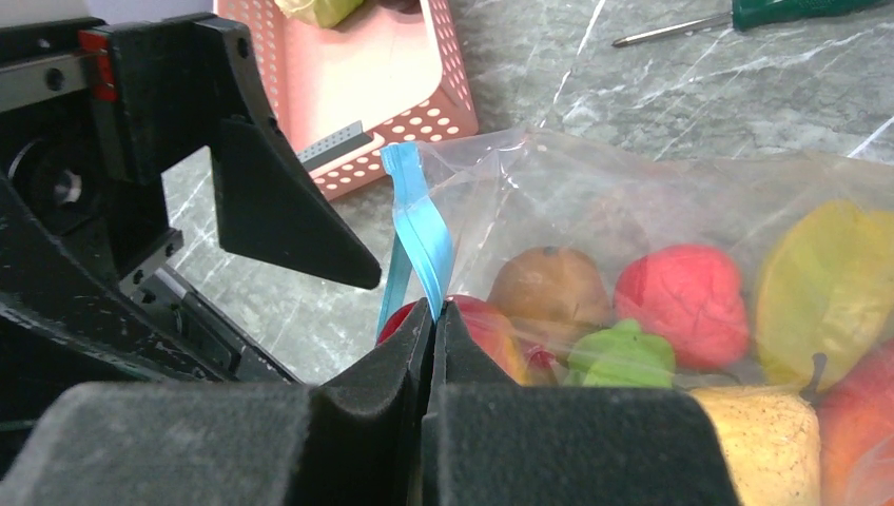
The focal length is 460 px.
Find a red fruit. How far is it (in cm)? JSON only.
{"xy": [678, 287], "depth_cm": 22.6}
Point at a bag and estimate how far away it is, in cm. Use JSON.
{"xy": [638, 273], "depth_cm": 24.1}
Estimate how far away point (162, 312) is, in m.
0.45
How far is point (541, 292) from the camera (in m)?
0.24
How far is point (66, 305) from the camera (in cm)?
9.9
